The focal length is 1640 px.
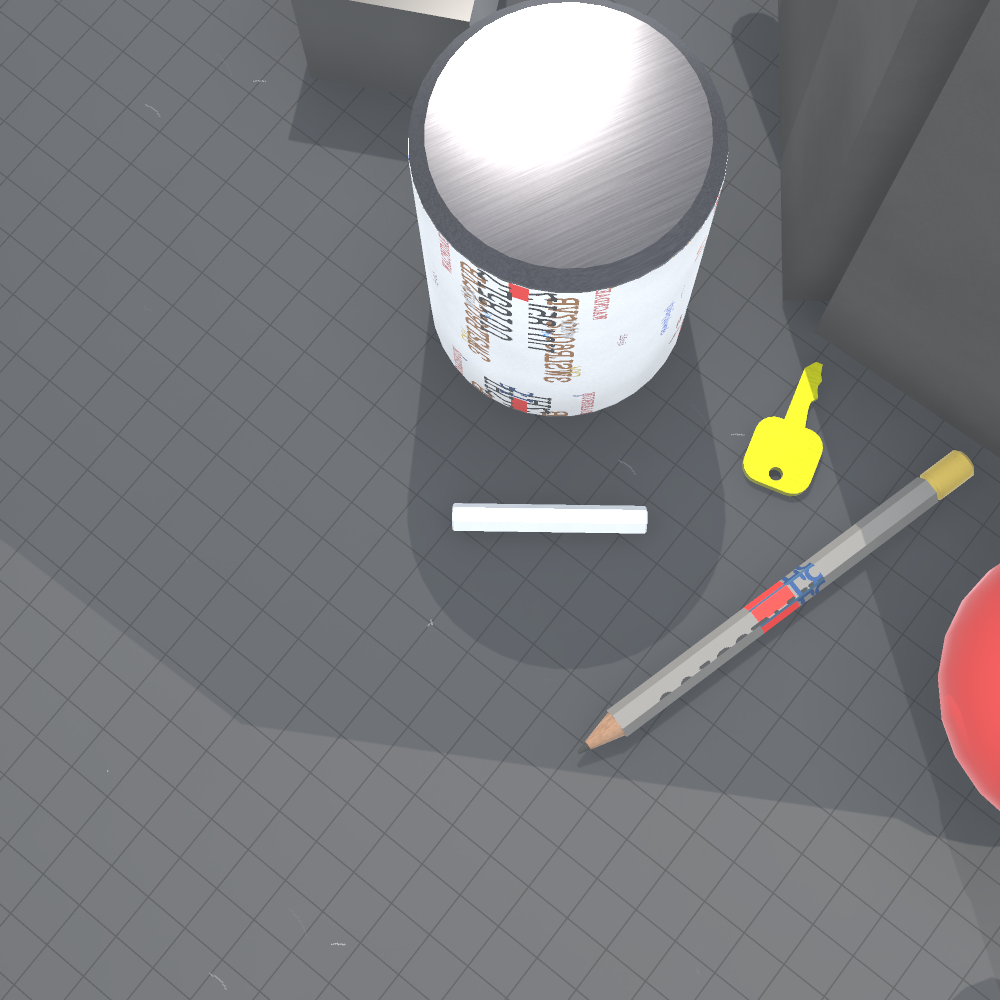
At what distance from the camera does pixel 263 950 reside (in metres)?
0.441

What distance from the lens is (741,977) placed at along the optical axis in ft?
1.437

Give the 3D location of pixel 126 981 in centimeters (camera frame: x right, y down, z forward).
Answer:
(-10.0, 12.9, 44.0)

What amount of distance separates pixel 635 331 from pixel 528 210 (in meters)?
0.054

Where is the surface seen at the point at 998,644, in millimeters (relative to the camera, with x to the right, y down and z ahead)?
(121, 35, 397)

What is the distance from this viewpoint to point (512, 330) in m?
0.404

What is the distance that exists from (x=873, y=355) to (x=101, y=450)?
0.730 feet

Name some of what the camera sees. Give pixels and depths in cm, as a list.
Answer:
- can (564, 199): 37.1 cm
- pencil (781, 599): 45.3 cm

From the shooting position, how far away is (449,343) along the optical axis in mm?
457

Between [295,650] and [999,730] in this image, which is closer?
[999,730]

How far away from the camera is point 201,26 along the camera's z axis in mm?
504

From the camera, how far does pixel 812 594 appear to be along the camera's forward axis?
1.496ft

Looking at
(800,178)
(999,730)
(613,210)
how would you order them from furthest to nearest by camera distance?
(800,178), (999,730), (613,210)

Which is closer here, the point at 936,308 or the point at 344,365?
the point at 936,308

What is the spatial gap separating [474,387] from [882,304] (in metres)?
0.118

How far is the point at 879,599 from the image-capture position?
1.512ft

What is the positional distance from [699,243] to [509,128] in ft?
0.172

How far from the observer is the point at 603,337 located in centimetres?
40.5
